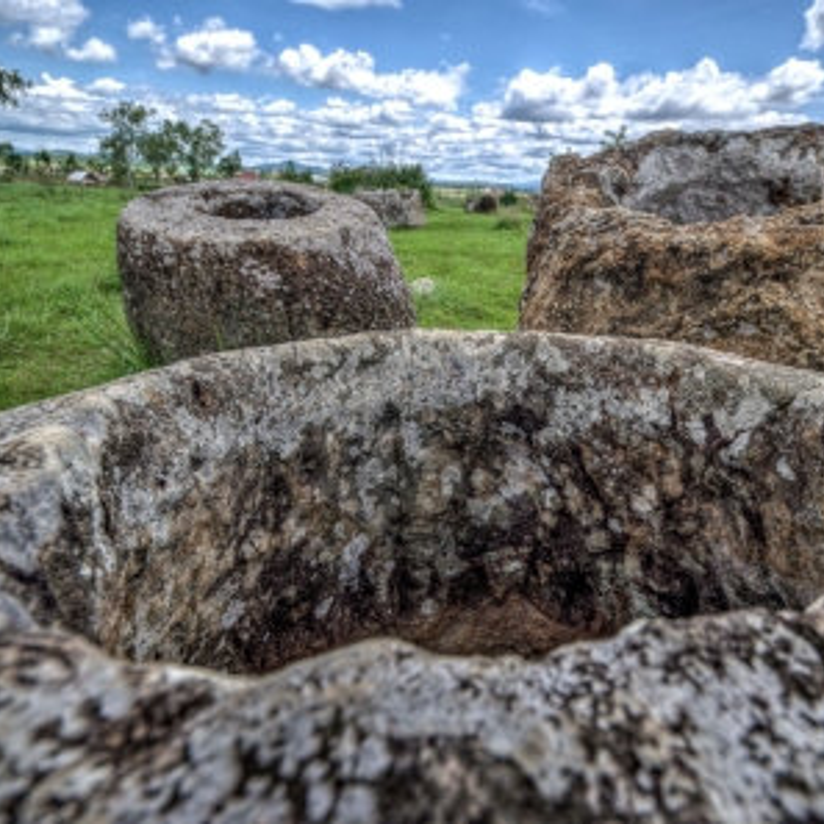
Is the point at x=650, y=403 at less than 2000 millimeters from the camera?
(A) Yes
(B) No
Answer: B
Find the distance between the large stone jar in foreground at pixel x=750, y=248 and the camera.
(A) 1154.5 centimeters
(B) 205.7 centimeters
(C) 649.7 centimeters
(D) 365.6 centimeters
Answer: D
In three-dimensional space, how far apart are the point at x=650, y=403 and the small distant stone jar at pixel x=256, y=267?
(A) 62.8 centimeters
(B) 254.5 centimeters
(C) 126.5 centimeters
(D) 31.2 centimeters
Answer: B
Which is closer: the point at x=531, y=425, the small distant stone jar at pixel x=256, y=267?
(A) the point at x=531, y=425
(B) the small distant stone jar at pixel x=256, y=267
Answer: A
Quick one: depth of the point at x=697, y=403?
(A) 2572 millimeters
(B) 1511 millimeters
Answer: A
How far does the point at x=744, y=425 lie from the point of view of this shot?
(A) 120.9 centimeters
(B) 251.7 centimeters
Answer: B
